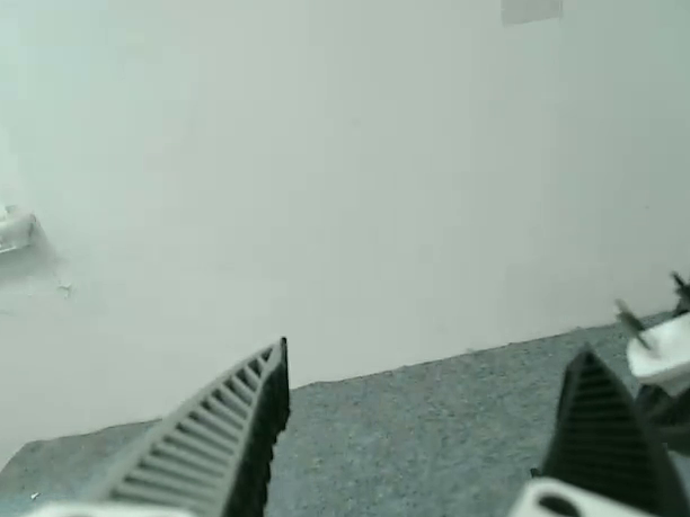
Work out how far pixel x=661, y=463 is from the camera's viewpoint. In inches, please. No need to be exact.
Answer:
Approximately 3in.
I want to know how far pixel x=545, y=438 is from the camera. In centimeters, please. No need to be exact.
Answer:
Approximately 43cm.
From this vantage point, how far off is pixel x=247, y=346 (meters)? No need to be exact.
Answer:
Approximately 0.59m.
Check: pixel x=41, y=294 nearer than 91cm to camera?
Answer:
Yep.
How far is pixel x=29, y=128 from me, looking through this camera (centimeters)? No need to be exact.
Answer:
Approximately 53cm.
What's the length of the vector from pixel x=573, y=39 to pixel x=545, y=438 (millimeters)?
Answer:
Approximately 369mm.
